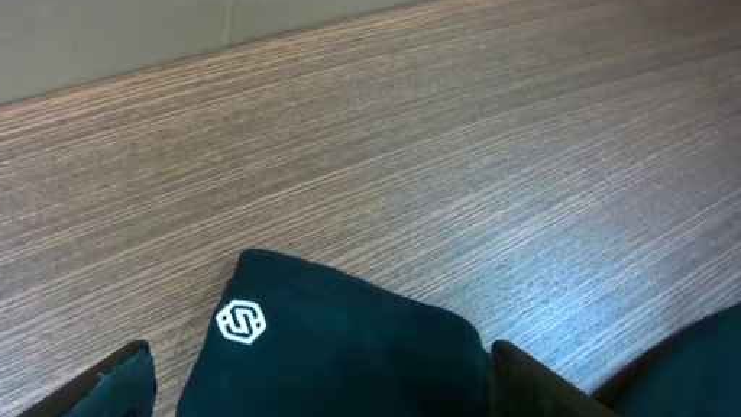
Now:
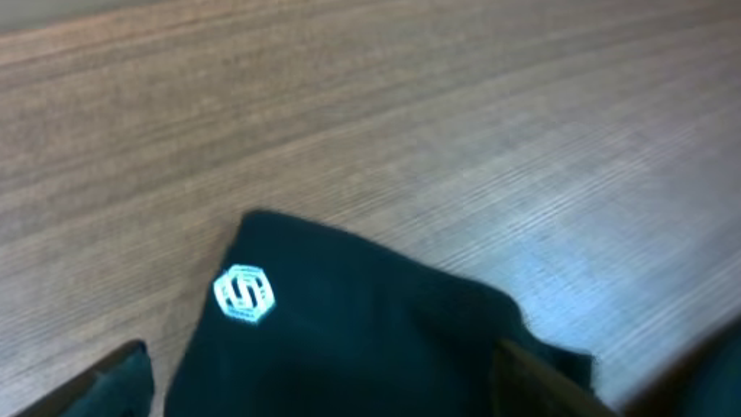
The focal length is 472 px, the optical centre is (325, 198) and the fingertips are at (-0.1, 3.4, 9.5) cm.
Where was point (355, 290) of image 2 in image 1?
[334, 316]
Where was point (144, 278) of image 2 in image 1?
[158, 308]
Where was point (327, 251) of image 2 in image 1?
[311, 283]
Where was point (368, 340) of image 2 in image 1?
[345, 359]
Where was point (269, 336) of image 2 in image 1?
[264, 356]
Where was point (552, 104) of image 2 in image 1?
[513, 148]
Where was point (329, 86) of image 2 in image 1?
[315, 137]
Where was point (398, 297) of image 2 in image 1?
[373, 321]
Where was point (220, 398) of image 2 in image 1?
[221, 408]
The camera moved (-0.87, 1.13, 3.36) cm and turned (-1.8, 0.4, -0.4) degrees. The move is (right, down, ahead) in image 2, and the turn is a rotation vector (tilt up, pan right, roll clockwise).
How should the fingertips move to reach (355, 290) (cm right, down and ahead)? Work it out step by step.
In image 1: (334, 316)
Lens distortion: small
Without the rotation = (334, 316) rotated by (1.8, -0.4, 0.4) degrees = (330, 300)
Disparity in x = 330 - 355 = -25 px
Pixels from centre = 330 - 325 = 5 px
Depth = (focal length * move right - pixels from centre * move ahead) / disparity = (472 * (-0.87) - 5 * 3.36) / (-25) = (-410.64 - 16.8) / (-25) = -427.44 / (-25) = 17.1 cm
Right of the camera = (x - centre x) * depth / focal length = (355 - 325) * 17.1 / 472 = 1.1 cm
Down from the camera = (y - centre y) * depth / focal length = (290 - 198) * 17.1 / 472 = 3.3 cm
Offset = (right, down, depth) - fingertips = (1.1, 3.3, 17.1) - (-0.1, 3.4, 9.5) = (1.2, -0.1, 7.6) cm
Is that point where the fingertips would close? no
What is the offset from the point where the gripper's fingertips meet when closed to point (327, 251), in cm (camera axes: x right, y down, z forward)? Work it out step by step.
In image 1: (311, 283)
Lens distortion: small
Without the rotation = (311, 283) rotated by (1.8, -0.4, 0.4) degrees = (307, 268)
Disparity in x = 307 - 327 = -20 px
Pixels from centre = 307 - 325 = -18 px
Depth = (focal length * move right - pixels from centre * move ahead) / disparity = (472 * (-0.87) - (-18) * 3.36) / (-20) = (-410.64 - (-60.48)) / (-20) = -350.16 / (-20) = 17.5 cm
Right of the camera = (x - centre x) * depth / focal length = (327 - 325) * 17.5 / 472 = 0.1 cm
Down from the camera = (y - centre y) * depth / focal length = (251 - 198) * 17.5 / 472 = 2.0 cm
Offset = (right, down, depth) - fingertips = (0.1, 2.0, 17.5) - (-0.1, 3.4, 9.5) = (0.2, -1.4, 8.0) cm
Is that point where the fingertips would close? no
